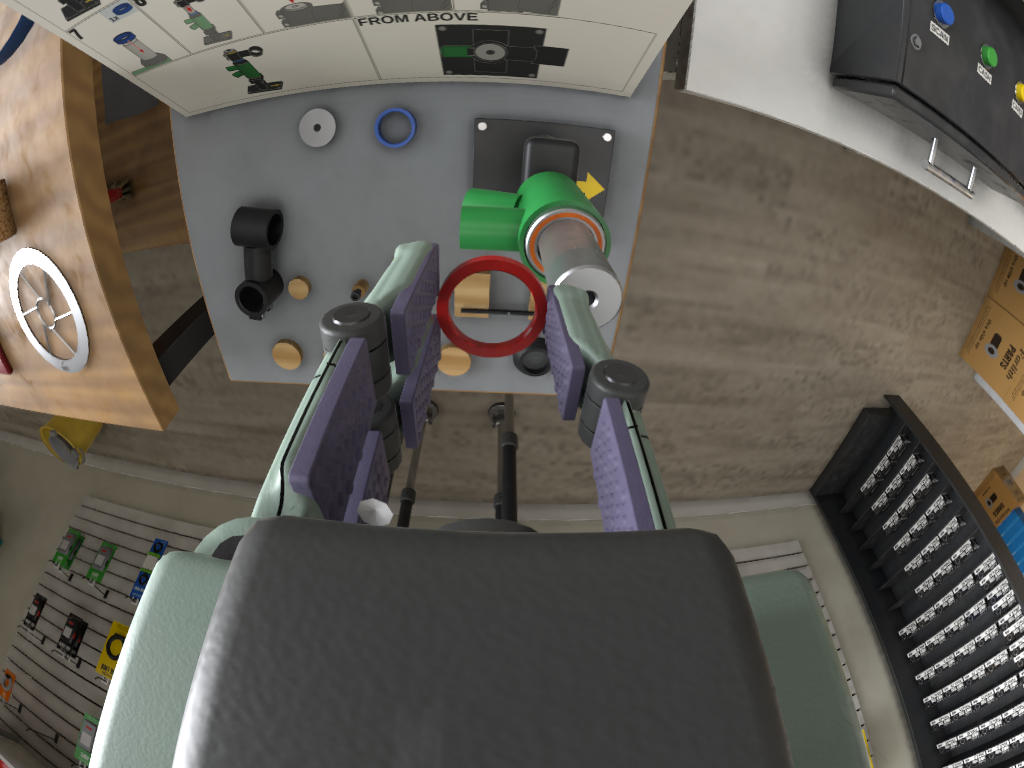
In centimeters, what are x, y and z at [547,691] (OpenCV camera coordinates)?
(0.2, 1.4, 1.6)

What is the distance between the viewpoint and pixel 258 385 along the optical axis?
146.0 cm

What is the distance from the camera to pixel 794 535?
175.0 cm

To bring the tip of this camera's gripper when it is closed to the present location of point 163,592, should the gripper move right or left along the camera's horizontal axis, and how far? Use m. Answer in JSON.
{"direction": "left", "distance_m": 0.033}

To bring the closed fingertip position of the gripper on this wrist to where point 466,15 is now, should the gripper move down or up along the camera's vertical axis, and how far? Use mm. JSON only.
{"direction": "up", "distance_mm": 222}

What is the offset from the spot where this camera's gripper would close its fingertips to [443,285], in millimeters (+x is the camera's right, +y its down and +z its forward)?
(-16, -16, 5)

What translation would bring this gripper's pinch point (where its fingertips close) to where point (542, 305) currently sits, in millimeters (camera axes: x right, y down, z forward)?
(16, -10, 11)

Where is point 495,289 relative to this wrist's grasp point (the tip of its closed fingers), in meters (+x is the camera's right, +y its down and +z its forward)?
(-0.010, -0.078, 0.292)

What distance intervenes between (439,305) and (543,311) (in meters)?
0.035

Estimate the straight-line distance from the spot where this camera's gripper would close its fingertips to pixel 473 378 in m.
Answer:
0.360

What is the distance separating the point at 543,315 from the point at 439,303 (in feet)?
0.115

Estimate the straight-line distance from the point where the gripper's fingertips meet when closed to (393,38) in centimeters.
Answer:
26.0

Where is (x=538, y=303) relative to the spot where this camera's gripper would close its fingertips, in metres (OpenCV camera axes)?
(0.015, -0.011, 0.010)

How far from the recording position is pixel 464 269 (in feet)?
0.439

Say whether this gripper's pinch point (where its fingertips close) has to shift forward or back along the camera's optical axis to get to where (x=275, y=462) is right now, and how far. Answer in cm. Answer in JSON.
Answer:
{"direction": "back", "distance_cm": 7.0}

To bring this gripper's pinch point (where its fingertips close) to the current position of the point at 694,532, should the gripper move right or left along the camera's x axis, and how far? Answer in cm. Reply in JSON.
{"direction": "right", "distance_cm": 1.8}

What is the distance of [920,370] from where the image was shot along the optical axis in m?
1.470

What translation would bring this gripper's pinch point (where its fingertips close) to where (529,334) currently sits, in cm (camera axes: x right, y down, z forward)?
(1.2, -0.1, 1.7)

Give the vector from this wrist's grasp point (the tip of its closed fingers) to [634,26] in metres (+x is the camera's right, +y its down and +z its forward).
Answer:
(0.086, -0.217, 0.076)

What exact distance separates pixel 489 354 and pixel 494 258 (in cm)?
3.6
